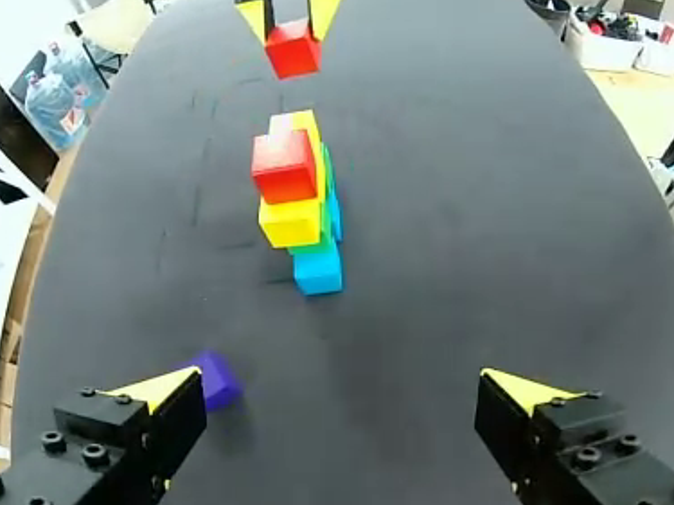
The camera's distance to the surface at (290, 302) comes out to 28.6 centimeters.
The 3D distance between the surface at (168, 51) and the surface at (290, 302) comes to 49.4 centimeters.
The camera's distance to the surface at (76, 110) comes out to 165.7 centimeters.
